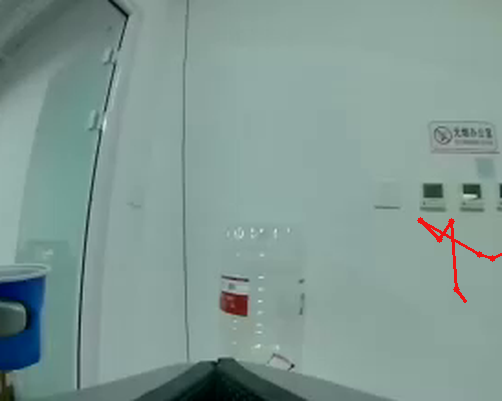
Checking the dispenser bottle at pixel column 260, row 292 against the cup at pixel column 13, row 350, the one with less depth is the cup.
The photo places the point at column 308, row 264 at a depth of 961 mm.
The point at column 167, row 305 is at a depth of 1081 mm.
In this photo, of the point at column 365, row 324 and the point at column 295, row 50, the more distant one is the point at column 295, row 50.
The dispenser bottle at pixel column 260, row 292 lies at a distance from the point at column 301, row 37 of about 1104 mm.
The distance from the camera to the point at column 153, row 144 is 1289 mm.
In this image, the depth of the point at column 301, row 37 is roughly 1176 mm.
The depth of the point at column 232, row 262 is 747 mm.
